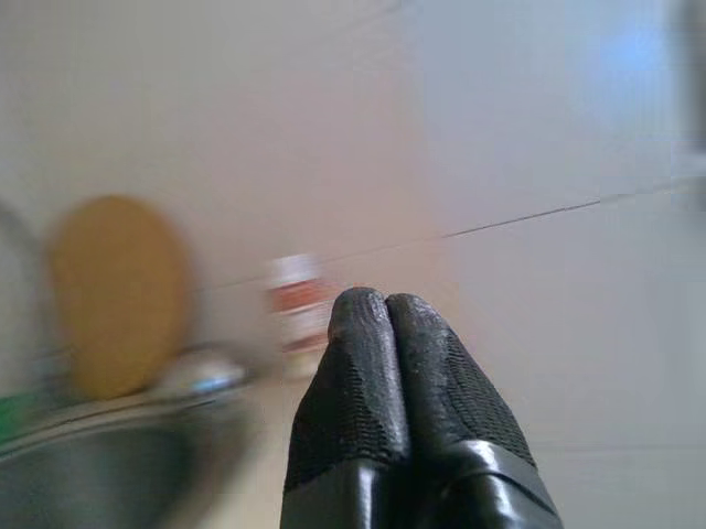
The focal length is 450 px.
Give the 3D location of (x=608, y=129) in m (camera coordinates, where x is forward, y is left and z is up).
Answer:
(0.413, -0.232, 0.125)

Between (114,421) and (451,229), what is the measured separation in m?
0.426

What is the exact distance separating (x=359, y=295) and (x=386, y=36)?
45.7cm

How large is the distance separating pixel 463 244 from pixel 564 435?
225 mm

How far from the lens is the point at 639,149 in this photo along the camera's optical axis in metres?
0.405

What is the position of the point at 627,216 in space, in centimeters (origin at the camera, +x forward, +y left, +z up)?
(41.8, -25.3, 4.5)

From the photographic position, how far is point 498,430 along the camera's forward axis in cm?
6.1

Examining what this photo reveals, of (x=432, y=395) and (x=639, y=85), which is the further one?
(x=639, y=85)

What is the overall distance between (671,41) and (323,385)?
1.543 ft

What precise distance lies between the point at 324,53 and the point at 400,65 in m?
0.091

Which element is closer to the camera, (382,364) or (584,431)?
(382,364)

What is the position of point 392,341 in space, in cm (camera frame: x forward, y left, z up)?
(7.5, -0.6, -1.3)

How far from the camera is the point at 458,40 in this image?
0.448 metres

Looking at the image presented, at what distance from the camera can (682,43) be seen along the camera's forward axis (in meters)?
0.382

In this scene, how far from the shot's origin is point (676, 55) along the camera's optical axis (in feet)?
1.263

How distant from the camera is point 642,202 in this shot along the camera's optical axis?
16.21 inches

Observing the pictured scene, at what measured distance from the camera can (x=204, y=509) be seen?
279mm

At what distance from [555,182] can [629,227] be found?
79mm

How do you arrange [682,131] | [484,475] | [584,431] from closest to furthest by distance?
1. [484,475]
2. [682,131]
3. [584,431]

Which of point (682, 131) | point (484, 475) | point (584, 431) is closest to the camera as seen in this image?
point (484, 475)

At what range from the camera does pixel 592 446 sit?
456 millimetres

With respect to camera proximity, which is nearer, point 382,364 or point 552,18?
point 382,364

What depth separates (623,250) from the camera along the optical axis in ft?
1.392
